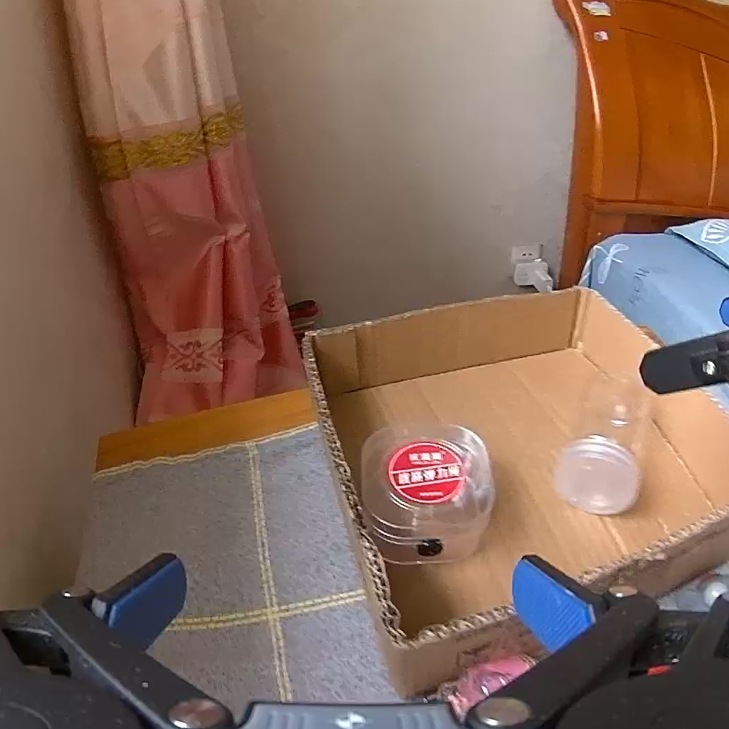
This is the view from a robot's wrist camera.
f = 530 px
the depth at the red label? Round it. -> About 29 cm
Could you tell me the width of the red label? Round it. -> About 4 cm
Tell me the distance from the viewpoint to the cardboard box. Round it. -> About 44 cm
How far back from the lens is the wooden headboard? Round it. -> About 81 cm
